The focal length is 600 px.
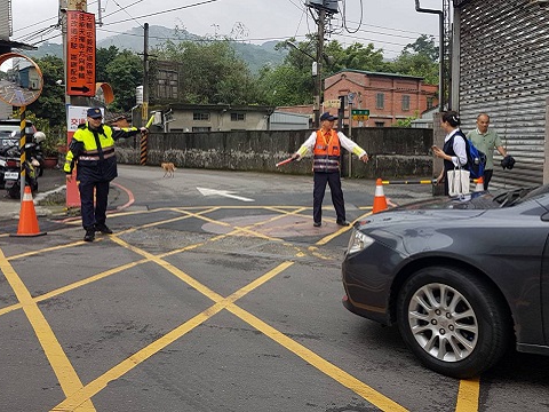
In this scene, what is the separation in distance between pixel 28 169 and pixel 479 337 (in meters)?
10.6

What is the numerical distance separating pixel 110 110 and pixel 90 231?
45114 millimetres

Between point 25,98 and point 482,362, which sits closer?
point 482,362

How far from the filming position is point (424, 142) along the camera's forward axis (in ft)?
66.0

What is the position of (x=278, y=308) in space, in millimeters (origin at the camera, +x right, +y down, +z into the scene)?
(36, 901, 5278)

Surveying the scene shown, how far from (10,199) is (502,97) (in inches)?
403

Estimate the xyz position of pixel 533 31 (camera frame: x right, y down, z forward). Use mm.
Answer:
(4463, -3005, 10236)

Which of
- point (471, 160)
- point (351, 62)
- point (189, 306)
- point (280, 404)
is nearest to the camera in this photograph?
point (280, 404)

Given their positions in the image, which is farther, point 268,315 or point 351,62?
point 351,62

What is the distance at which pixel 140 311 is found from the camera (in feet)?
16.9

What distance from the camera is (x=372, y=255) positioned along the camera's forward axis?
411cm

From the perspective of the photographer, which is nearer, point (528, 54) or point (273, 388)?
point (273, 388)

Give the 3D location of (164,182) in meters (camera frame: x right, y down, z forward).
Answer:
(-3.14, -0.67, 17.15)

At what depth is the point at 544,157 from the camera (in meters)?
9.20

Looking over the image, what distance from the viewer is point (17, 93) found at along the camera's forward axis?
9848mm

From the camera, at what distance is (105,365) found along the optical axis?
157 inches

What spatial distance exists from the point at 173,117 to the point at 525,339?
38.5m

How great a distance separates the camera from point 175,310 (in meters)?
5.20

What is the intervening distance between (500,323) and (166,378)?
81.6 inches

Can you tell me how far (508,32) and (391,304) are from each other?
29.1 feet

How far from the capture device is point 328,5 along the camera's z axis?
25828 mm

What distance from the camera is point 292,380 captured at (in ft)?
12.2

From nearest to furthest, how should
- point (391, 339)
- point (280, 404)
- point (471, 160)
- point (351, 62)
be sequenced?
point (280, 404)
point (391, 339)
point (471, 160)
point (351, 62)
